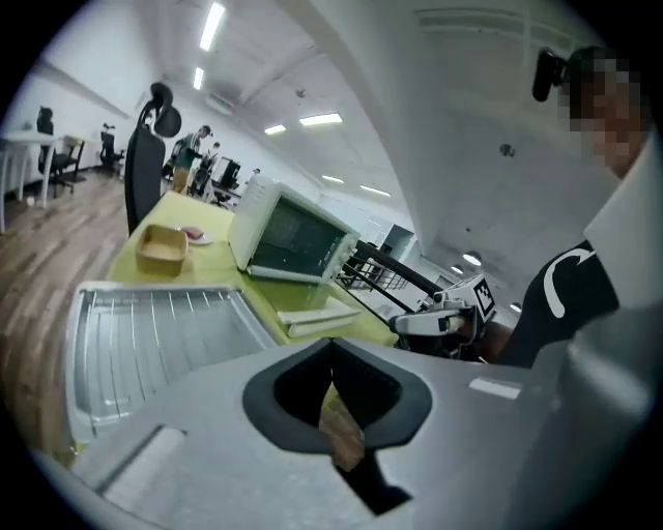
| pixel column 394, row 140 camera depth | 144.2cm |
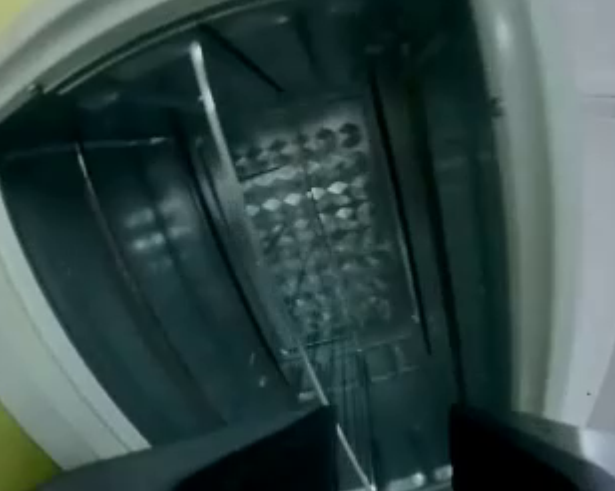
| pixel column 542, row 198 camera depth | 9.1cm |
